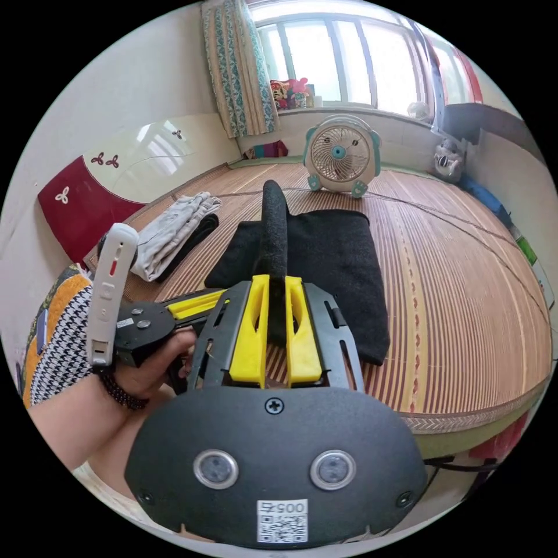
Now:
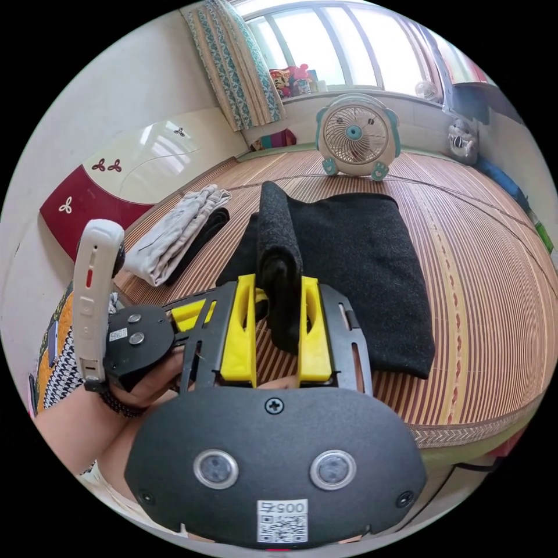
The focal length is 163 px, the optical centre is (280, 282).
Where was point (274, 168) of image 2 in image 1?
[264, 178]
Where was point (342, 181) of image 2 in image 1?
[324, 196]
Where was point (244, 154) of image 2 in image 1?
[236, 161]
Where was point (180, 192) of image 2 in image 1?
[172, 194]
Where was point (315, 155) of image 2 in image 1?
[302, 170]
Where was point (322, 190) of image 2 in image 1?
[305, 204]
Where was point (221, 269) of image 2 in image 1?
[208, 271]
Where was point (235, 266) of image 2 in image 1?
[223, 269]
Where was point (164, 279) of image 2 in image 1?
[157, 276]
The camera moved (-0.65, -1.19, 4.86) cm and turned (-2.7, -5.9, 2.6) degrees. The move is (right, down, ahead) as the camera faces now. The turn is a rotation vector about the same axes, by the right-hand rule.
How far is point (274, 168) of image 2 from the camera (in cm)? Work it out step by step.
In image 1: (264, 178)
Lens distortion: too large to triangulate
Depth by eye ~ 79.4 cm
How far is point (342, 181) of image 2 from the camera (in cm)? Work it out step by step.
In image 1: (324, 196)
Lens distortion: too large to triangulate
Depth by eye ~ 48.2 cm
